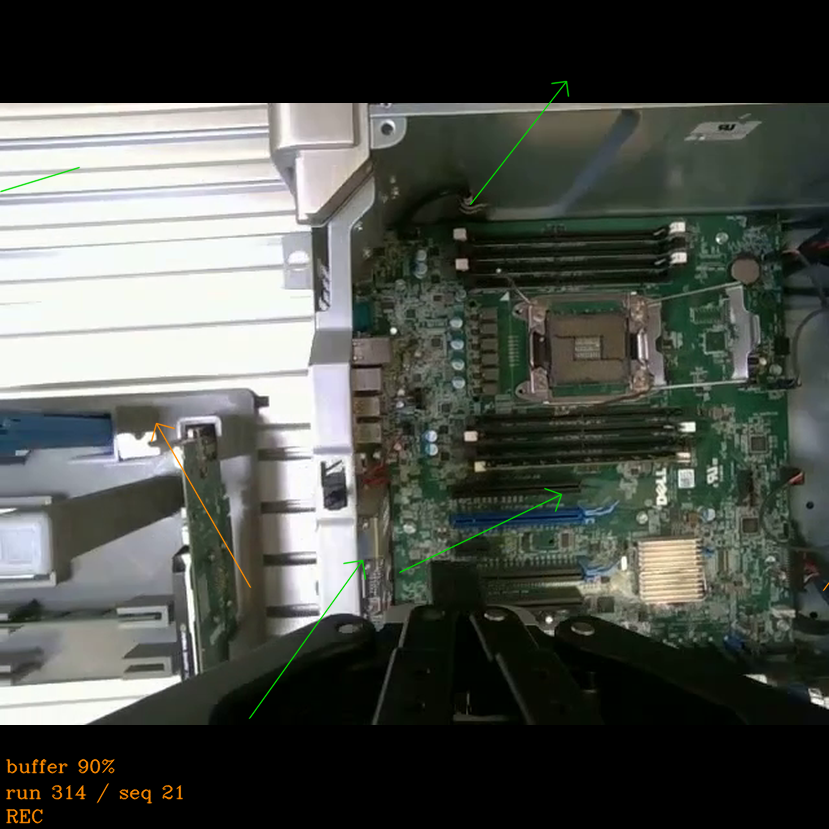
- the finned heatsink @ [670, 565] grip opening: 46 mm.
